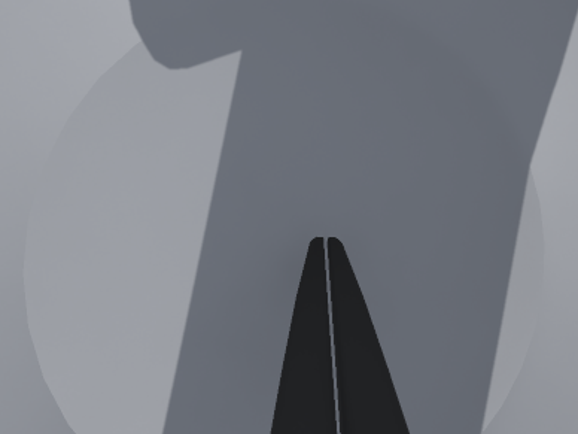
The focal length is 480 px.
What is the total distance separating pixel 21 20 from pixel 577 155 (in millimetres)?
155

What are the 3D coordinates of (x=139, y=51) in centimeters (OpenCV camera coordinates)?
(-3.8, -4.2, 11.6)

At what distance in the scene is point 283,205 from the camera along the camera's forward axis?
127 millimetres

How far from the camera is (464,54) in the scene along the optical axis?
13.7cm

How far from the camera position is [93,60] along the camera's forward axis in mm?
112

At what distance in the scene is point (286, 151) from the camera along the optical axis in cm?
12.6

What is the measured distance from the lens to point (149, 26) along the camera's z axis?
0.378ft

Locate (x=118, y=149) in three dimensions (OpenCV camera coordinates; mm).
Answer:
(-42, -17, 116)

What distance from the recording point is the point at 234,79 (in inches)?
4.79

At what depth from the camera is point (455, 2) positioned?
132 mm

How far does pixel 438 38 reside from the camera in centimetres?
13.5

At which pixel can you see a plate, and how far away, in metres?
[178, 152], 0.119 metres
